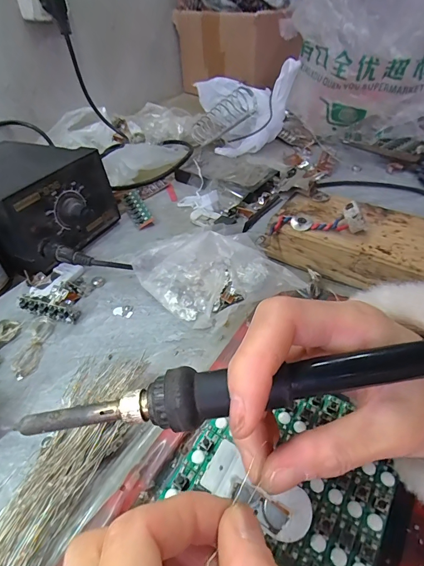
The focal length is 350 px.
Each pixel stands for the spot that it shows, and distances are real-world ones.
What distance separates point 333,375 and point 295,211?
0.24 meters

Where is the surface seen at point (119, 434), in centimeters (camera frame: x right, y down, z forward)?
(-5.6, 9.3, 21.5)

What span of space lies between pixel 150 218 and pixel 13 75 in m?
0.30

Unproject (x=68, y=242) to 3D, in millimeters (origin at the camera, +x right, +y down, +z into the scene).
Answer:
(-141, -40, 348)

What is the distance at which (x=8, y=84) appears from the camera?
48.4cm

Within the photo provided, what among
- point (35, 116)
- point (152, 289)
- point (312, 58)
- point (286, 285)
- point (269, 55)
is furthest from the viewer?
point (269, 55)

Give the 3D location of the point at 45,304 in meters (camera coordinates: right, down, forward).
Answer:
(-0.133, 0.017, 0.284)

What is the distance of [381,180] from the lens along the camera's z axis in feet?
1.57

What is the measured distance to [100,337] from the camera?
28.5 centimetres

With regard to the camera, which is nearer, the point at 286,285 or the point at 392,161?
the point at 286,285

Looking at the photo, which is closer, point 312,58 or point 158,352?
point 158,352

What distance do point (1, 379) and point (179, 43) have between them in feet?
2.26

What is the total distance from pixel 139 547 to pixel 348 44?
50.5 centimetres

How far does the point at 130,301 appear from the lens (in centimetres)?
31.2

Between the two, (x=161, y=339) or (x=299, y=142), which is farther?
(x=299, y=142)

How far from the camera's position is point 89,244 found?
370mm

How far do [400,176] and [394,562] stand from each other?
0.43 m

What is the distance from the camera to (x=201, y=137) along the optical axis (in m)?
0.45

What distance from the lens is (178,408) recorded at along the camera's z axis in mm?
125

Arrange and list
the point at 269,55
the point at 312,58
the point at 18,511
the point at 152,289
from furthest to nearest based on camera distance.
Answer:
the point at 269,55 > the point at 312,58 > the point at 152,289 > the point at 18,511

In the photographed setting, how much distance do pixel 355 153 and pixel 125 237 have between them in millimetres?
348

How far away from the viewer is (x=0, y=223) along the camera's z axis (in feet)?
1.00

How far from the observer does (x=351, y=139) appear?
0.52 metres
